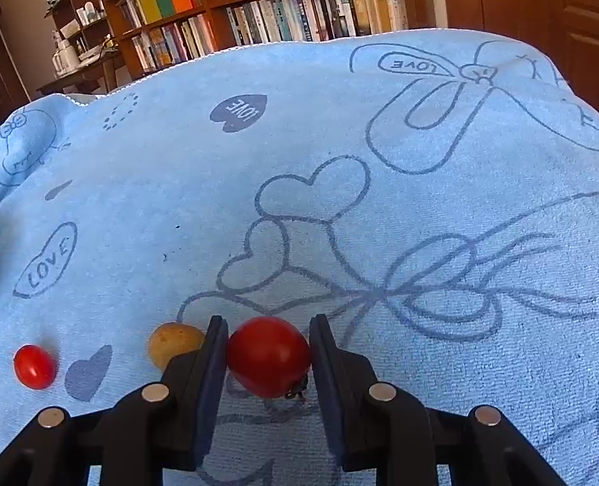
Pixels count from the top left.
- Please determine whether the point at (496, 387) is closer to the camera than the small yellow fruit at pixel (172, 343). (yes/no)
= yes
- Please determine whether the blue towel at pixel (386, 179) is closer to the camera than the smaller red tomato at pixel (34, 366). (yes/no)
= no
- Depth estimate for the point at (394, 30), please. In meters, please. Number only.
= 0.94
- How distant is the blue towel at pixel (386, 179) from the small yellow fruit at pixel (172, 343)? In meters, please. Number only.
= 0.16
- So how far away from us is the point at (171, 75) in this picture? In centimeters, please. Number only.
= 44
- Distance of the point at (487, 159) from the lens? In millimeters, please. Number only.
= 215
